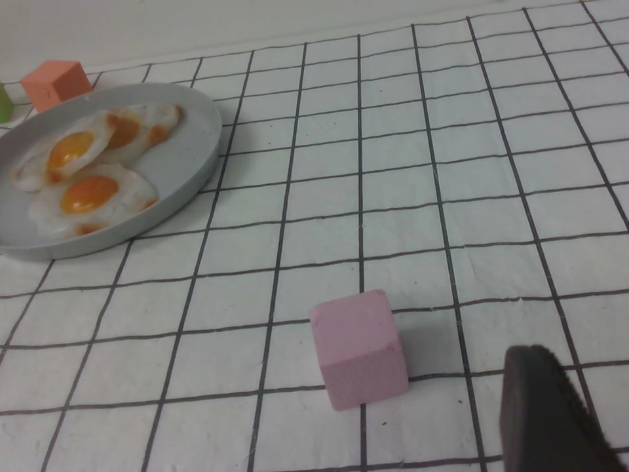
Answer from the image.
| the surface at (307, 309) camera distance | 31 cm |
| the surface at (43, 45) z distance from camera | 58 cm |
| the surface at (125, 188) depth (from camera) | 41 cm |
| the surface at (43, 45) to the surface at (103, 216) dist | 28 cm |
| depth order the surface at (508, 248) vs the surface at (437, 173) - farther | the surface at (437, 173) |
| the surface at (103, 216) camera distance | 39 cm |
